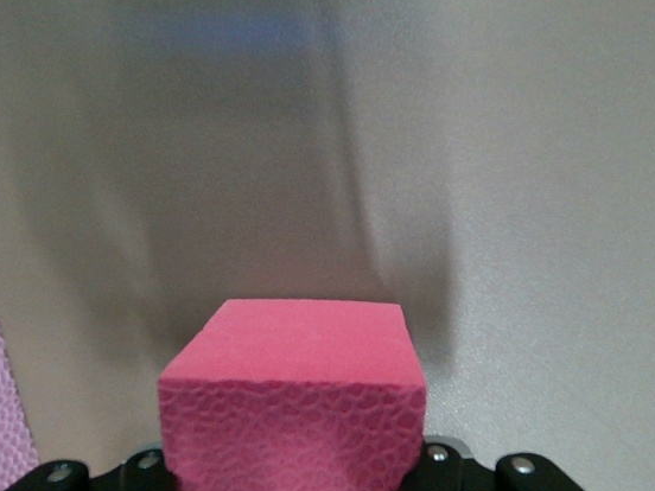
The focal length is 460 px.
Q1. Estimate depth: the spot at (309, 193). [millimetres] A rough figure will do. Just the number.
A1. 155

Q2. How far is the red block at (293, 418) from where the picture was taken? [millimetres] A rough figure will do. Just the number.
A2. 102

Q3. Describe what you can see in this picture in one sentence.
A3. A pink block with a bumpy front face sits at the bottom centre in front of a shiny grey surface, with black parts with screws on both sides of it and part of a purple textured object at the left edge.

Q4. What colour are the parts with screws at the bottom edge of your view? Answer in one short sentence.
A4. They are black.

Q5. Depth estimate for the spot at (402, 242), please. [millimetres] A rough figure will do. Just the number.
A5. 156

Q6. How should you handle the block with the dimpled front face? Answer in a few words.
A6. Grip gently to avoid denting it.

